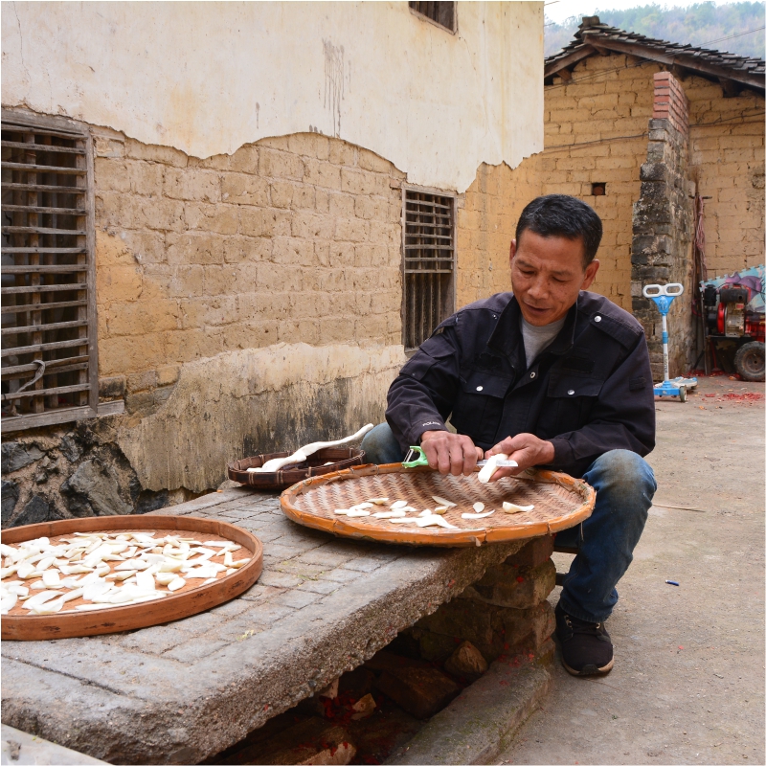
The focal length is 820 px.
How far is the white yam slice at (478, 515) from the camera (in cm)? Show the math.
Opposite edges: (461, 516), (494, 513)
True span: about 9.7 cm
Span in the image = sqrt((494 - 461)^2 + (516 - 513)^2) = 33 px
Depth = focal length * true span / span in the image = 820 * 9.7 / 33 = 241.0 cm
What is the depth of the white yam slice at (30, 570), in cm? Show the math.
Opposite edges: (17, 569), (43, 569)
True span: about 6.5 cm
Span in the image = 43 - 17 = 26 px
Depth = focal length * true span / span in the image = 820 * 6.5 / 26 = 205.0 cm
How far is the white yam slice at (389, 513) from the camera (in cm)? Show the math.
Opposite edges: (372, 516), (406, 512)
True span: about 9.8 cm
Span in the image = sqrt((406 - 372)^2 + (516 - 512)^2) = 34 px
Depth = focal length * true span / span in the image = 820 * 9.8 / 34 = 236.4 cm
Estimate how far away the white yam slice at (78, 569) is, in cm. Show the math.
Opposite edges: (59, 570), (92, 567)
True span: about 8.2 cm
Span in the image = sqrt((92 - 59)^2 + (570 - 567)^2) = 33 px
Depth = focal length * true span / span in the image = 820 * 8.2 / 33 = 203.8 cm
